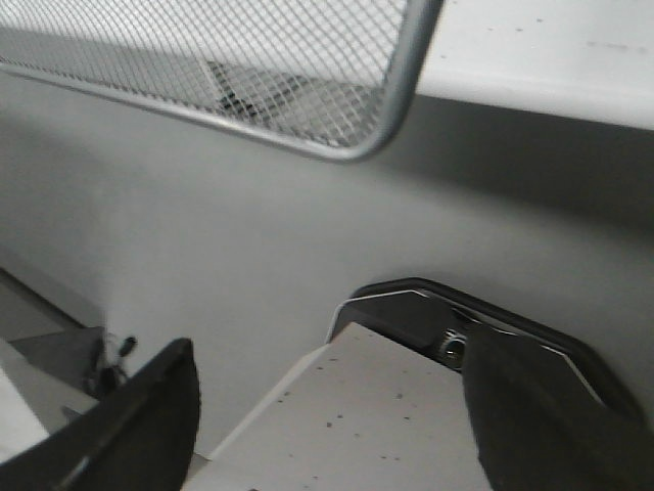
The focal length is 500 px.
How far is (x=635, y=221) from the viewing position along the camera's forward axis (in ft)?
2.760

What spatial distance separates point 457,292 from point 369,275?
21.1 cm

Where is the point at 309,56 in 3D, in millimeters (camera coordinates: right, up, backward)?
(-8, 93, -266)

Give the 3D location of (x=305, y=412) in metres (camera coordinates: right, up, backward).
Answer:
(-0.026, -0.243, -0.687)

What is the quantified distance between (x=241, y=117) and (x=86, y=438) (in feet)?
0.394

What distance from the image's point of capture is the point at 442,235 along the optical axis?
1030 mm

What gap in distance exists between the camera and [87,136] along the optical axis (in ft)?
5.691

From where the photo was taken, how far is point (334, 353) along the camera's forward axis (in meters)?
0.807

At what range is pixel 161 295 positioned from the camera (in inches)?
60.46

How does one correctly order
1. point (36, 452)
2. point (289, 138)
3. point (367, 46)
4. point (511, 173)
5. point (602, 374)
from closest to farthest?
point (36, 452) < point (289, 138) < point (367, 46) < point (602, 374) < point (511, 173)

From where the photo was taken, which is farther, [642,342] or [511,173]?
[511,173]

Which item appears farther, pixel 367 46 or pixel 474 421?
pixel 367 46

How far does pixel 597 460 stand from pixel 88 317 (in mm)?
1901

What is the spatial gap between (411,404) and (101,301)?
4.260ft

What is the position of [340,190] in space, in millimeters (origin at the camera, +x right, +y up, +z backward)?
(40, 100, -1175)

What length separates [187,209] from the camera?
146.6 centimetres

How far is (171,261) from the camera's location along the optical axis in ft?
4.944

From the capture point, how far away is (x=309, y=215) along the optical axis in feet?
4.018

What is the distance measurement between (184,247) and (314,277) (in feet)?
1.534

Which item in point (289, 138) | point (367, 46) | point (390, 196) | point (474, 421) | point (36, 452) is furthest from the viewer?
point (390, 196)

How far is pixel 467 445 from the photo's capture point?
69.0cm

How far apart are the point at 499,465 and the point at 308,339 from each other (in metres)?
1.158

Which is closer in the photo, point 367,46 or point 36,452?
point 36,452
